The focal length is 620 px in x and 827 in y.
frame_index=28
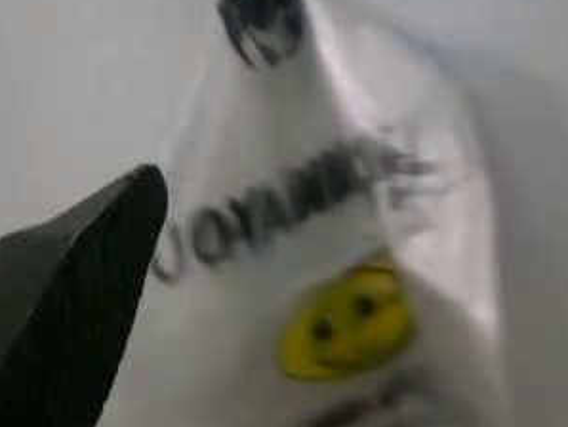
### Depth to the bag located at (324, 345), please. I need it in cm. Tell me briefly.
Looks like 47.0 centimetres.

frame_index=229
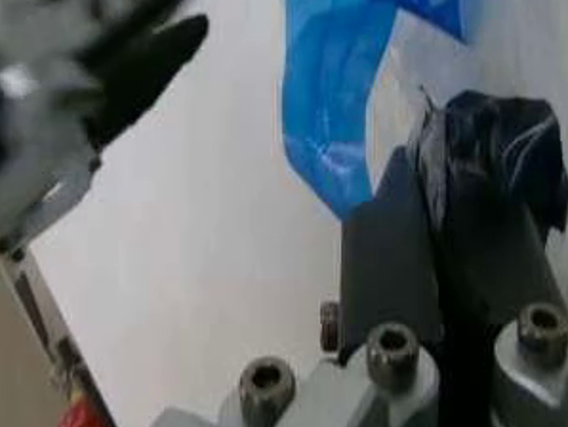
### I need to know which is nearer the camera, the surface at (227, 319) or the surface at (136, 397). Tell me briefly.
The surface at (227, 319) is closest.

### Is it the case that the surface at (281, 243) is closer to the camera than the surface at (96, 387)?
yes

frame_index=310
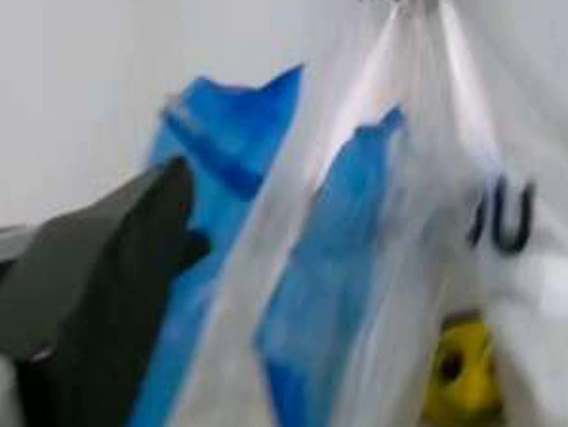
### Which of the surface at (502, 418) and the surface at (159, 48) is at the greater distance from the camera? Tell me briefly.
The surface at (159, 48) is further away.

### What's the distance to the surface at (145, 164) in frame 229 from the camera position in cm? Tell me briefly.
Depth: 68.5 centimetres.

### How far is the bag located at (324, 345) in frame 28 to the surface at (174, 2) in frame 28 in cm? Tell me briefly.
It comes to 22.7 centimetres.

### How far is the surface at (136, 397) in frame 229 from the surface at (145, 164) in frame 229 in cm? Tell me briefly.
It's about 27.4 centimetres.

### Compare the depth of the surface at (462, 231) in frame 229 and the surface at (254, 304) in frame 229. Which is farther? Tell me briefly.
The surface at (254, 304) in frame 229 is deeper.

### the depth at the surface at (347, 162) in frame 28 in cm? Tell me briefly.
Maybe 45.3 centimetres.

